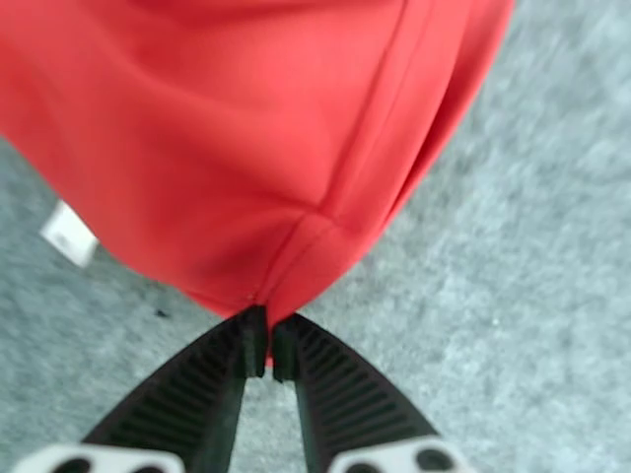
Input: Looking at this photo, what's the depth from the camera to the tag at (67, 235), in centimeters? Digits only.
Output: 13.4
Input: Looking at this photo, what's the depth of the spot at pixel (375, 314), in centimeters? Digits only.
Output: 13.3
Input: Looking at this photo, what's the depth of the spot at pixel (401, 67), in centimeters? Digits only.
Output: 11.7
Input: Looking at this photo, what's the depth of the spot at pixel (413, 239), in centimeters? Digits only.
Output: 13.0
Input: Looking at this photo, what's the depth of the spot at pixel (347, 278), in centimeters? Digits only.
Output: 13.2
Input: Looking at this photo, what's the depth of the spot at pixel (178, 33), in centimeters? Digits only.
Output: 11.8
